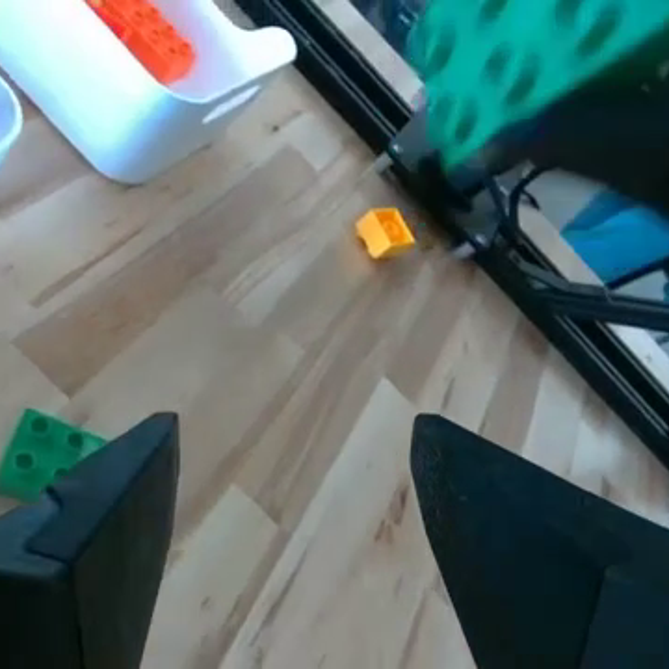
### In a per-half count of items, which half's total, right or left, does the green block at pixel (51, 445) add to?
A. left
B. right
A

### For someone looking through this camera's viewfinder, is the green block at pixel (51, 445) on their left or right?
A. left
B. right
A

